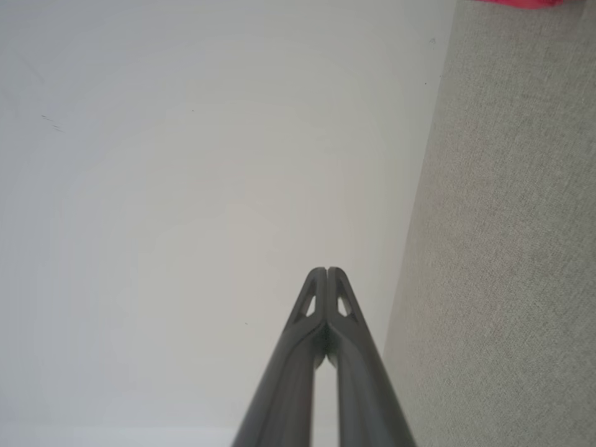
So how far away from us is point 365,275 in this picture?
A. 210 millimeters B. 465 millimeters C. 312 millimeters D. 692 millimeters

D. 692 millimeters

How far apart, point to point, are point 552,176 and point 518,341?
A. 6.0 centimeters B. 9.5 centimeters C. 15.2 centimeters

B. 9.5 centimeters

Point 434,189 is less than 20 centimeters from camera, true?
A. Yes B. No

B. No

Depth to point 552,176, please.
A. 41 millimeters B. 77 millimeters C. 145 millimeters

C. 145 millimeters

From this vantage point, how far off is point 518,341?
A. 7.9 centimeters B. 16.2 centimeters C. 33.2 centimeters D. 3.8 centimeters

B. 16.2 centimeters

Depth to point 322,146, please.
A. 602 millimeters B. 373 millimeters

A. 602 millimeters

